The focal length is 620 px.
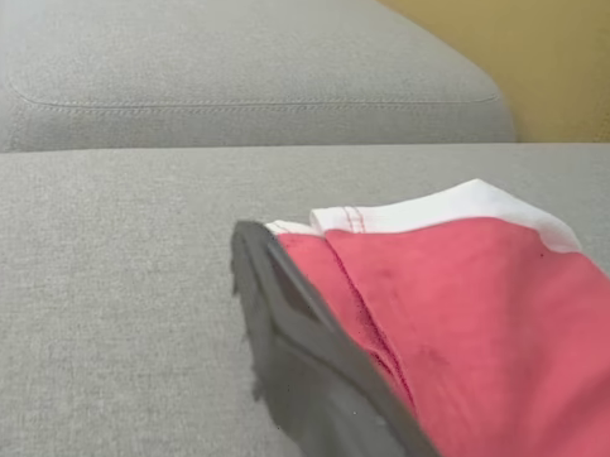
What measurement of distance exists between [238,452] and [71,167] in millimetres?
230

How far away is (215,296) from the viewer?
0.288 metres

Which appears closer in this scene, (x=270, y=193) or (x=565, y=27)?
(x=270, y=193)

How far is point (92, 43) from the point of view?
0.598 meters

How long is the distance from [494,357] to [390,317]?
0.033m

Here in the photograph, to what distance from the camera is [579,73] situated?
2.378ft

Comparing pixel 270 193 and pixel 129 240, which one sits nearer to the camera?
pixel 129 240

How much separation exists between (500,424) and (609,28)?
595 millimetres

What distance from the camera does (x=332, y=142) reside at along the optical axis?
0.636 m

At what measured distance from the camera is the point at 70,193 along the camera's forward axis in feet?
1.132

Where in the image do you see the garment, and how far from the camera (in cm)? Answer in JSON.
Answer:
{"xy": [562, 390], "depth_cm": 23.2}

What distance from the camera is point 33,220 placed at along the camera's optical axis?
1.029 ft

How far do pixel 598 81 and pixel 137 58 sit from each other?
0.461 meters

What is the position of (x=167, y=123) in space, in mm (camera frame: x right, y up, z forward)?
(-125, 99, 566)

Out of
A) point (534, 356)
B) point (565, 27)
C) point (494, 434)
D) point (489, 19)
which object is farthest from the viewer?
point (489, 19)

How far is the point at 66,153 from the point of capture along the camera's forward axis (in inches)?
15.88

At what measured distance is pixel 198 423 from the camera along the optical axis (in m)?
0.231

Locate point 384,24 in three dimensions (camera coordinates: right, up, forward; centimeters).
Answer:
(9.4, 25.0, 80.2)
